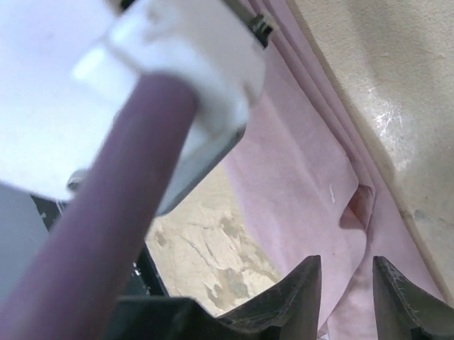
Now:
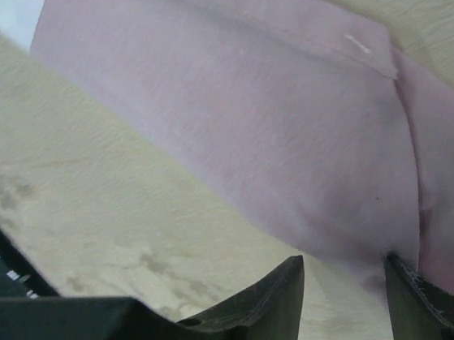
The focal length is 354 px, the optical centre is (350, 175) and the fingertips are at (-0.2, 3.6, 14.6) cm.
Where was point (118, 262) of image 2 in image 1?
[200, 222]
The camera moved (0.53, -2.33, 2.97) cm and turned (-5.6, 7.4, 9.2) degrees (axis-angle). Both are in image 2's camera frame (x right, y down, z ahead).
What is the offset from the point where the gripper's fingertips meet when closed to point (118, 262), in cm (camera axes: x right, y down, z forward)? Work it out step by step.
Match in image 1: (200, 222)
Lens distortion: small
Corrected for the turn = (200, 222) rotated by (5.6, -7.4, -9.2) degrees = (152, 217)
Parallax in y = 217 − 262 = -45 px
Pixels from centre = 217 − 175 = 42 px
Depth = (focal length × move down − pixels from centre × move ahead) ÷ parallax = (354 × (-2.33) − 42 × 2.97) ÷ (-45) = (-824.82 − 124.74) ÷ (-45) = -949.56 ÷ (-45) = 21.1 cm
Right of the camera ≈ -14.0 cm
Down from the camera ≈ 5.3 cm
From the fingertips = (right, down, depth) − fingertips = (-14.0, 5.3, 21.1) − (-0.2, 3.6, 14.6) = (-13.8, 1.7, 6.5) cm
Between the fingers? no
